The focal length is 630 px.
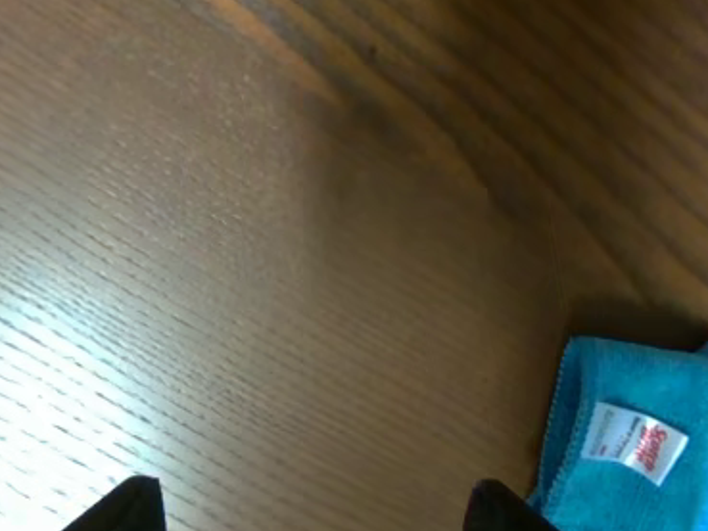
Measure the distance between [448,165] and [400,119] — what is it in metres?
0.024

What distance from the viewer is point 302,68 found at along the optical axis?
210 millimetres

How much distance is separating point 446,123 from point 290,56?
5.8cm

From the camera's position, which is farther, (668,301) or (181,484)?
(668,301)

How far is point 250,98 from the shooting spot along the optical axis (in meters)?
0.208

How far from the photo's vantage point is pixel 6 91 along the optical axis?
19.2cm

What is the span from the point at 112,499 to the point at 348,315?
0.489 feet

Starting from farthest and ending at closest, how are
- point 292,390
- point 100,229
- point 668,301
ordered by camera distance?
point 668,301, point 292,390, point 100,229

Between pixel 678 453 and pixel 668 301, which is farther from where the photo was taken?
pixel 668 301

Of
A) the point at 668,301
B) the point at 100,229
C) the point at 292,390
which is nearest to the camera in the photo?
the point at 100,229

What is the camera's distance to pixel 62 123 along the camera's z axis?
0.197m

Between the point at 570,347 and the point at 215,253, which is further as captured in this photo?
the point at 570,347

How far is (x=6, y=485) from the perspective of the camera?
0.209 m

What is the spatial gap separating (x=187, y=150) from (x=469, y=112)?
98 millimetres

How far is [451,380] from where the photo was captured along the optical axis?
23.7cm

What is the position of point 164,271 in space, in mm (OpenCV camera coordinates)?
(-65, 2, 210)

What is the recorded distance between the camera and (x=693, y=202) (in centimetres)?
24.6

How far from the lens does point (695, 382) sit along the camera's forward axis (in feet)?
0.733

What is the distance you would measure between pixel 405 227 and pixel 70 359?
0.126 m

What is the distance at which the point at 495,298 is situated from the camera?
0.236m

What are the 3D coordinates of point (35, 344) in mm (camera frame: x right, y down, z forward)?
(-109, 27, 205)

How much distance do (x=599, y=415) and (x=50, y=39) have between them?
0.726 feet

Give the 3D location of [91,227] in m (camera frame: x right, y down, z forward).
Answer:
(-0.088, -0.013, 0.203)
